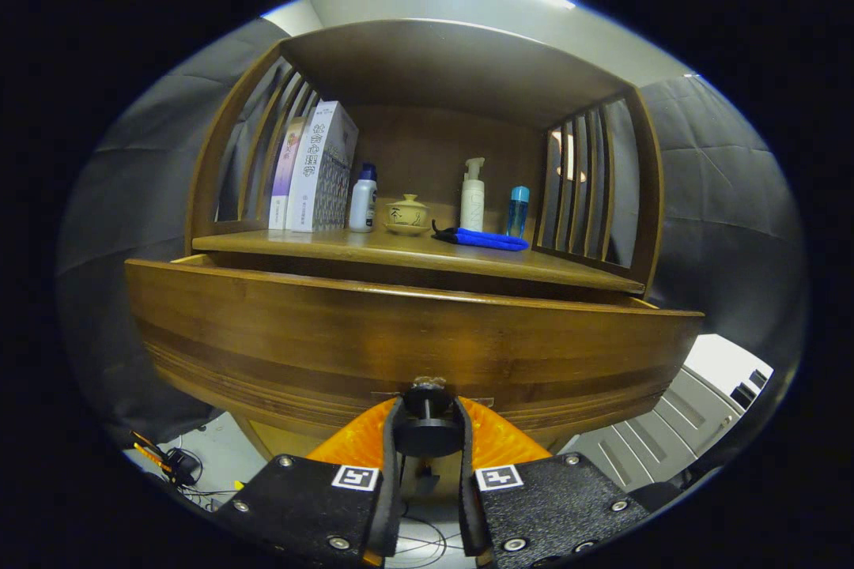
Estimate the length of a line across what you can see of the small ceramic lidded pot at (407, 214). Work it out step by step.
True size ~ 7.4 cm
Edge pixels: (384, 214), (427, 214)
Size in the image = 427 - 384 = 43 px
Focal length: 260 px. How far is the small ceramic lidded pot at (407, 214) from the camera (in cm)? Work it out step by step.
Depth = focal length * true size / size in the image = 260 * 7.4 / 43 = 44.7 cm
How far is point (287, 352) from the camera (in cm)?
13.7
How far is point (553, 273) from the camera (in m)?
0.234
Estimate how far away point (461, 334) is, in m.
0.138
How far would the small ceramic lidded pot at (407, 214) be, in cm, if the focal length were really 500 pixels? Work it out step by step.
Depth = focal length * true size / size in the image = 500 * 7.4 / 43 = 86.0 cm
